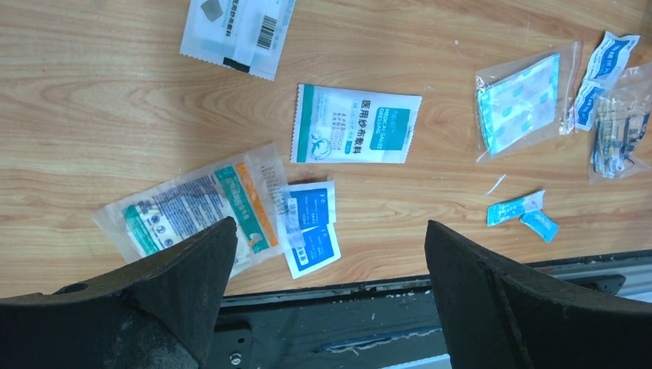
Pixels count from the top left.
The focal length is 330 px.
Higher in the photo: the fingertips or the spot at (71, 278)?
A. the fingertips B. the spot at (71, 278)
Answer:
A
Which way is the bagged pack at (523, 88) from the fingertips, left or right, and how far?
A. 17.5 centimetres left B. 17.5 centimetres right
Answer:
B
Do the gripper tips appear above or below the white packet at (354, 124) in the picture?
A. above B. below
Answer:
B
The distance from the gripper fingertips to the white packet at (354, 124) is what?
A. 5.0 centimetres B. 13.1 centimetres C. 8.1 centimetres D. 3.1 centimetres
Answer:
B
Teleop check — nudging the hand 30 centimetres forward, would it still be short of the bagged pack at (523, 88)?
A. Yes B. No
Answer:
B
